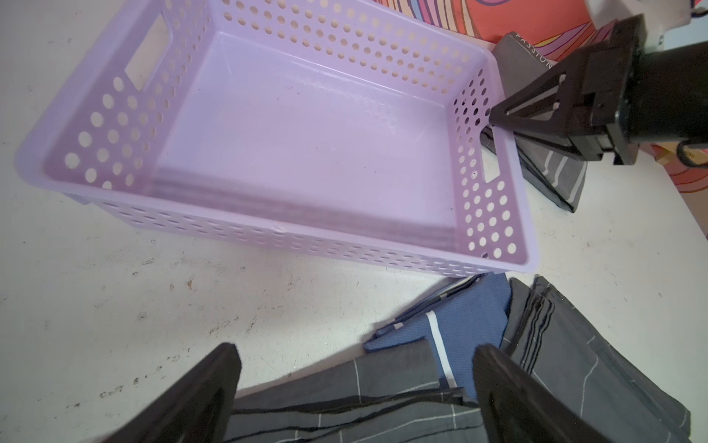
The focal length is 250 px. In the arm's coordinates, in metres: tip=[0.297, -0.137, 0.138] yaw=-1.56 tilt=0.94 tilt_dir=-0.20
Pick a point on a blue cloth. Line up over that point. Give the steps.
Blue cloth: pixel (470, 314)
Going straight down, the gripper lands at: (311, 350)
Gap right in the image ≈ 0.154 m
Gap up in the image ≈ 0.029 m
Image right, in the arm's axes = (cos(yaw), sin(yaw)) = (cos(-1.56), sin(-1.56)) = (0.011, -1.000)
Image up, in the arm's axes = (-sin(yaw), cos(yaw)) = (1.000, 0.011)
Move = gap right × image right + gap up × image up = 0.154 × (0.011, -1.000) + 0.029 × (1.000, 0.011) = (0.031, -0.154) m
Goal = tip + move = (0.297, -0.137) + (0.031, -0.154) = (0.328, -0.291) m
Length of the move = √(0.031² + (-0.154)²) = 0.157 m
Lined up before moving (within 0.02 m)? 0.157 ≥ 0.02, so no
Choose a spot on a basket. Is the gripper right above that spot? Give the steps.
Basket: pixel (274, 123)
Going straight down, the gripper lands at: (311, 350)
Gap right in the image ≈ -0.057 m
Gap up in the image ≈ 0.207 m
Image right, in the arm's axes = (cos(yaw), sin(yaw)) = (cos(-1.56), sin(-1.56)) = (0.011, -1.000)
Image up, in the arm's axes = (-sin(yaw), cos(yaw)) = (1.000, 0.011)
Move = gap right × image right + gap up × image up = -0.057 × (0.011, -1.000) + 0.207 × (1.000, 0.011) = (0.206, 0.059) m
Goal = tip + move = (0.297, -0.137) + (0.206, 0.059) = (0.503, -0.078) m
Length of the move = √(0.206² + 0.059²) = 0.214 m
Lined up (within 0.02 m)? 0.214 ≥ 0.02, so no
